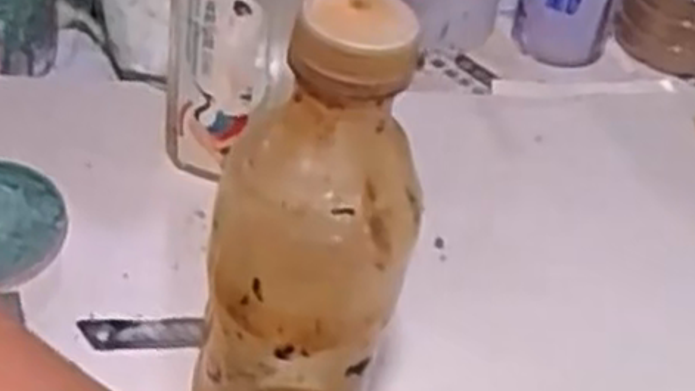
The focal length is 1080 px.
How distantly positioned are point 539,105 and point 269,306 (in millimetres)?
350

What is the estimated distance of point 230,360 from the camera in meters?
0.391

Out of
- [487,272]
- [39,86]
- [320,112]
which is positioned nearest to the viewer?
[320,112]

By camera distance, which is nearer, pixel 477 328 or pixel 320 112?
pixel 320 112

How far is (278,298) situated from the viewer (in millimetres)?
367

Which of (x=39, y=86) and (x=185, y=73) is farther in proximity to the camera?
(x=39, y=86)

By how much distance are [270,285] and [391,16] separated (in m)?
0.100

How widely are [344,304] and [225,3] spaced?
0.197 m

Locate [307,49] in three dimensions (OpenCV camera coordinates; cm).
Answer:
(-1.2, -4.5, 32.7)

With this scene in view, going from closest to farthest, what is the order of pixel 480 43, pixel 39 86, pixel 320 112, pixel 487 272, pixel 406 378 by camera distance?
1. pixel 320 112
2. pixel 406 378
3. pixel 487 272
4. pixel 39 86
5. pixel 480 43

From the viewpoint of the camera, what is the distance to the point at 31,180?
548 mm

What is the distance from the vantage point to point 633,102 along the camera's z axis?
682mm

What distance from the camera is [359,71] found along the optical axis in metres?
0.325

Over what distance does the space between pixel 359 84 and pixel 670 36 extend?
0.478 meters

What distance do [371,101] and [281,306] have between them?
0.265 feet

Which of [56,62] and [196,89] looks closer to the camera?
[196,89]

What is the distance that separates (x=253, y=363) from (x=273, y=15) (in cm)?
19.1

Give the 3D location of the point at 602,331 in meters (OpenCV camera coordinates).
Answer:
(0.119, 0.063, 0.520)

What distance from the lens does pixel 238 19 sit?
50.9cm

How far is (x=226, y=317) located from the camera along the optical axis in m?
0.382

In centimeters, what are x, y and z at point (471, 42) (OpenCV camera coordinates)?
(8.6, -10.6, 75.0)

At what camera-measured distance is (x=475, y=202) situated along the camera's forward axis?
0.599 meters

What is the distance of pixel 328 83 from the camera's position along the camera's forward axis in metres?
0.327
